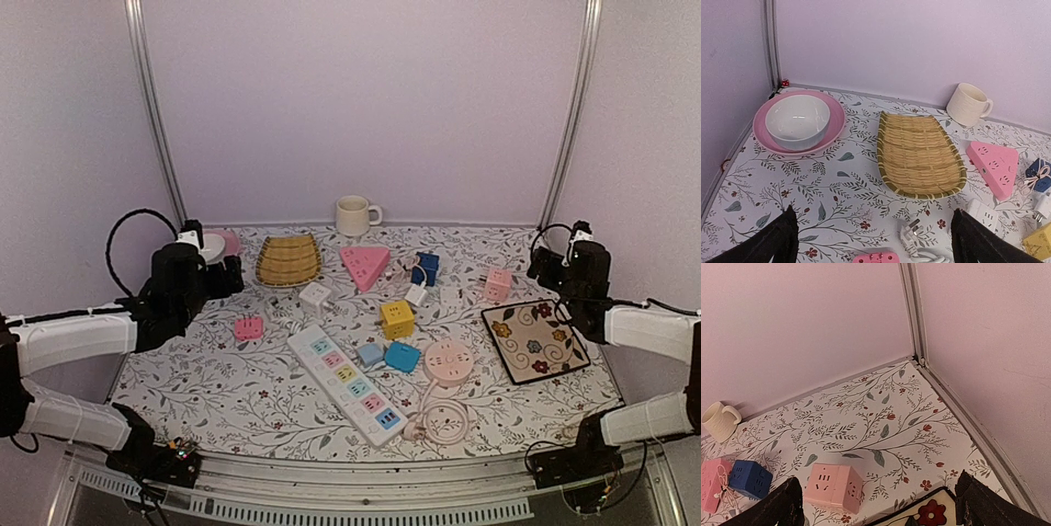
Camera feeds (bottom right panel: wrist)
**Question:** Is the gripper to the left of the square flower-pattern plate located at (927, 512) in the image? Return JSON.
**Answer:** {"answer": true}

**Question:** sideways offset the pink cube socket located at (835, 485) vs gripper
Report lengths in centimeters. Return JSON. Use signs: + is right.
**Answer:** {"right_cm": -5.4}

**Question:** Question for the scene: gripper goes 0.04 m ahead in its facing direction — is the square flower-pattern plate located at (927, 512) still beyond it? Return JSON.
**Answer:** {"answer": true}

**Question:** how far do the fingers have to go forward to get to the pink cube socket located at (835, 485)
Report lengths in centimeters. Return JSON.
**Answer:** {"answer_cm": 8.2}

